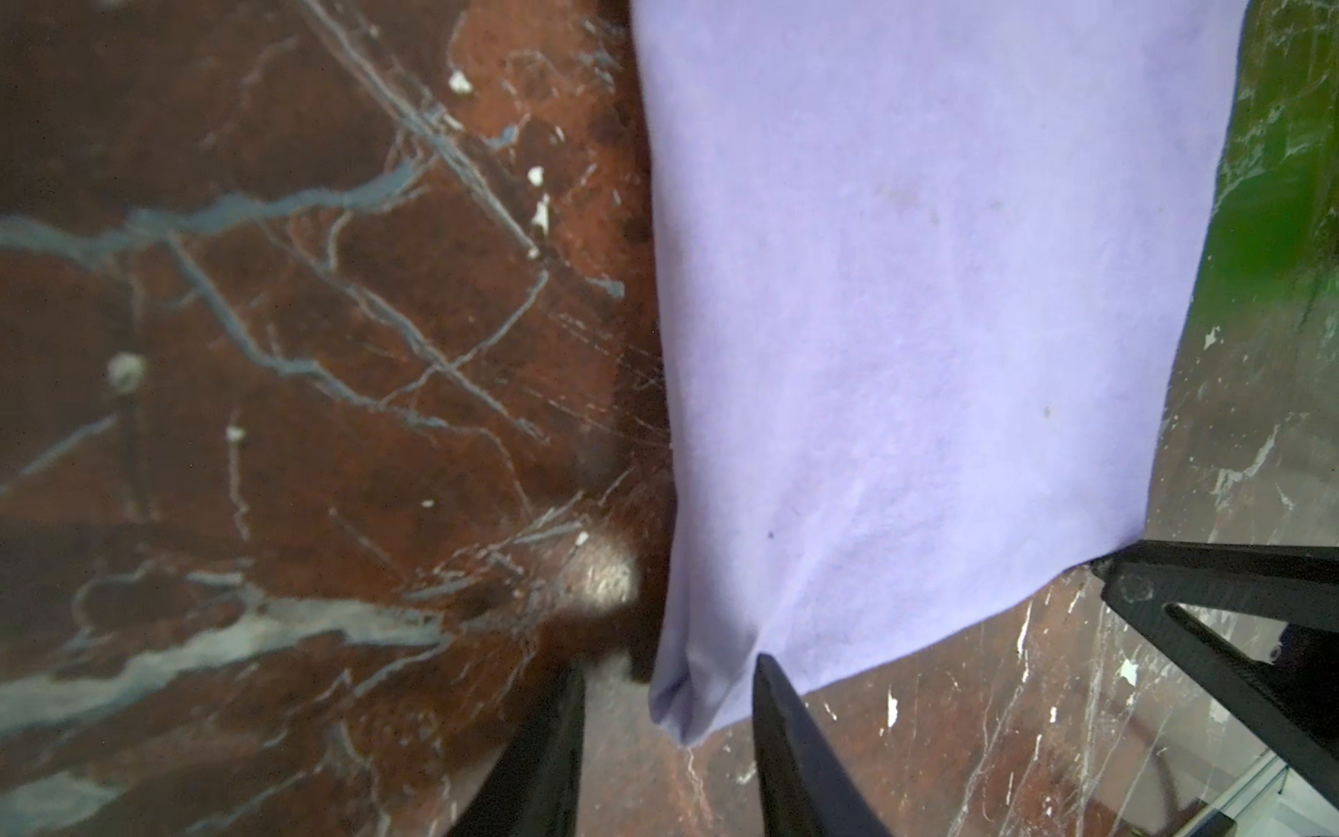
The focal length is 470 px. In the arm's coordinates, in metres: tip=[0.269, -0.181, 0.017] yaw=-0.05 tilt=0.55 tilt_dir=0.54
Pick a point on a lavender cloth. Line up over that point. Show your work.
Lavender cloth: pixel (932, 181)
Spot straight below the gripper: (644, 661)
Error right in the image ≈ 0.060 m
Error up in the image ≈ 0.095 m
Image right, in the arm's axes = (cos(yaw), sin(yaw)) = (cos(-0.05), sin(-0.05)) = (0.999, -0.050)
Image up, in the arm's axes = (-sin(yaw), cos(yaw)) = (0.050, 0.999)
Move = error right · image right + error up · image up = 0.060 · (0.999, -0.050) + 0.095 · (0.050, 0.999) = (0.065, 0.092) m
New position = tip + move = (0.269, -0.181) + (0.065, 0.092) = (0.334, -0.089) m
Distance to move = √(0.065² + 0.092²) = 0.113 m
Lined up already (within 0.02 m)? 0.113 ≥ 0.02, so no
